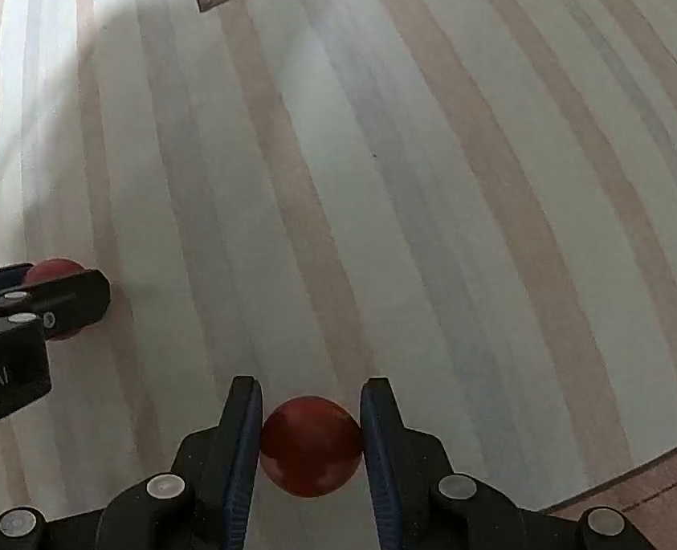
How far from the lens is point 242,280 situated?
6.60 inches

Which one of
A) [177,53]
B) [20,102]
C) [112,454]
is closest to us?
[112,454]

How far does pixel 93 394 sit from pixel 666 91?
0.247m

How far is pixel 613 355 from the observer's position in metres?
0.135

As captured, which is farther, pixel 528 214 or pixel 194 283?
pixel 194 283

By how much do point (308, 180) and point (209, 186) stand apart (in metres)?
0.039

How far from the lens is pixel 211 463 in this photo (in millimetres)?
84

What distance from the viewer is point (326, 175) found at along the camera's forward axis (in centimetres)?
16.8

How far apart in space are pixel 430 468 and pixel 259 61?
0.164m

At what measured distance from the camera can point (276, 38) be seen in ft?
0.608

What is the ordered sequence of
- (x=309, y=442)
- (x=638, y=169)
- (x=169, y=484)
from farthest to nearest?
(x=638, y=169), (x=309, y=442), (x=169, y=484)

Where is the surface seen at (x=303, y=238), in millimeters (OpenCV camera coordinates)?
(-12, -12, 165)

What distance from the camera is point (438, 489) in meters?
0.077

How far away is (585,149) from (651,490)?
11.4 cm

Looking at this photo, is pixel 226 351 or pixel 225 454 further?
pixel 226 351

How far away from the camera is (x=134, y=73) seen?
20.1cm

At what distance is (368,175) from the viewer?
164 mm

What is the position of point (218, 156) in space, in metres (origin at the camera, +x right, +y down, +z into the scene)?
(-0.045, -0.044, 0.180)

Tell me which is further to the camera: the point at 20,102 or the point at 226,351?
the point at 20,102

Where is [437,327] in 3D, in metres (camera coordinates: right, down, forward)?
(0.030, 0.016, 0.150)

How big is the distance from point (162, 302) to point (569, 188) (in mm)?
147

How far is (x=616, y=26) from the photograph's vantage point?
0.153 meters

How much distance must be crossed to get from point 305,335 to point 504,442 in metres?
0.072
